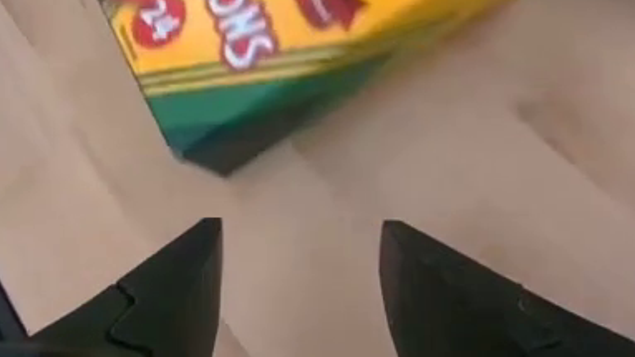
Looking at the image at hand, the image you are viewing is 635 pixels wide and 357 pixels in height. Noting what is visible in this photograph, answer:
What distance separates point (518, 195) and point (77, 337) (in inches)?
4.22

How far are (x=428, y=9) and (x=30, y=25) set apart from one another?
0.469ft

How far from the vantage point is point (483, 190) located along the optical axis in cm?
13.6

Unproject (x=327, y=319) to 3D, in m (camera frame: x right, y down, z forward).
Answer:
(0.002, 0.036, 0.142)

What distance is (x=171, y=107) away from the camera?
0.425 feet

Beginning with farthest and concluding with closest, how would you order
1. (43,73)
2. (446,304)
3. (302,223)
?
1. (43,73)
2. (302,223)
3. (446,304)

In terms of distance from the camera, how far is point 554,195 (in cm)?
13.2

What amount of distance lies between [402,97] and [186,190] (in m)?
0.067

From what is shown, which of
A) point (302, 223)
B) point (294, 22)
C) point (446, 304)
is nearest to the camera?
point (446, 304)

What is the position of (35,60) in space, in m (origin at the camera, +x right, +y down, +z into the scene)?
(-0.100, -0.042, 0.180)

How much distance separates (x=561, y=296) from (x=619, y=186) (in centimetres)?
2.8

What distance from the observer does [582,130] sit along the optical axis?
13.2cm

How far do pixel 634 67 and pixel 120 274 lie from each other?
0.147 metres

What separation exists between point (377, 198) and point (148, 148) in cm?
7.2

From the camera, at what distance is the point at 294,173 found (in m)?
0.149

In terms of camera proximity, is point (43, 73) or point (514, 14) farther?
point (43, 73)

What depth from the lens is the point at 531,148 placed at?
0.135 metres

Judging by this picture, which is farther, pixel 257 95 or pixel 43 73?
pixel 43 73

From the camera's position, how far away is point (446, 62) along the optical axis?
5.61 inches

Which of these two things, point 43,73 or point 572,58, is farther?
point 43,73

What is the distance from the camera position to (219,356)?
14.8 centimetres

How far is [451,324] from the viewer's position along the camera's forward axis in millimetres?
79

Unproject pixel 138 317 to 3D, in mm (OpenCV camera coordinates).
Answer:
(-22, 17, 64)
